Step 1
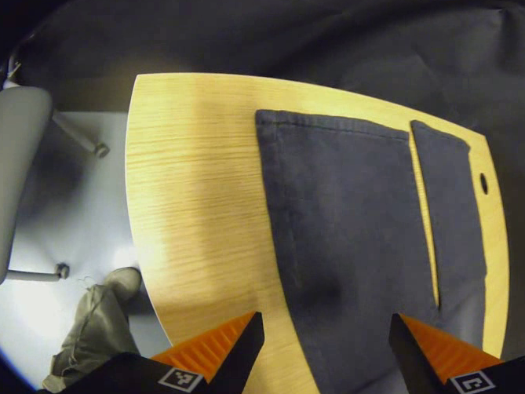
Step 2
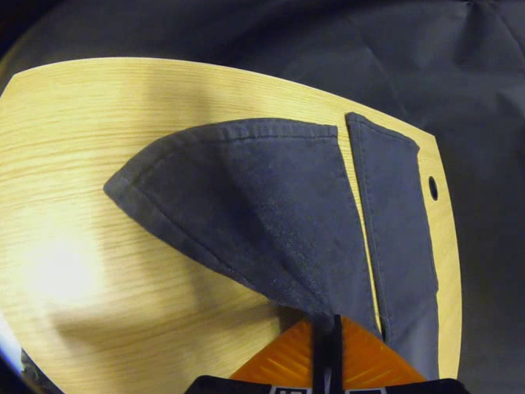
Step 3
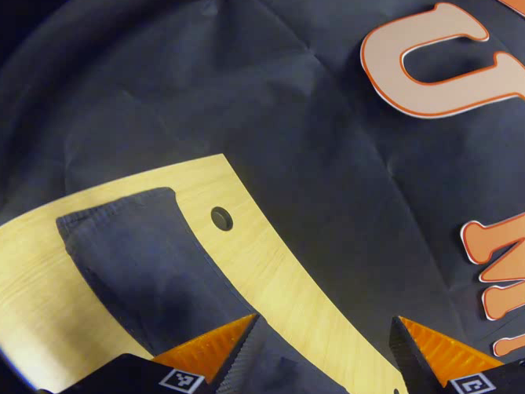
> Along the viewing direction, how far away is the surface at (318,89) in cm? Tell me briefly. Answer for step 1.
Approximately 24.0 cm.
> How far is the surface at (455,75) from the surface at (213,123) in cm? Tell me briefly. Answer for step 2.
64.3 cm
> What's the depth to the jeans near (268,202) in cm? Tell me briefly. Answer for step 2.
Around 17.4 cm.
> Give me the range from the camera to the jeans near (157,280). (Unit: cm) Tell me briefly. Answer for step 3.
Around 31.7 cm.
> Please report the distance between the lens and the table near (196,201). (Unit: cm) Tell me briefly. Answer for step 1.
Depth: 17.2 cm.
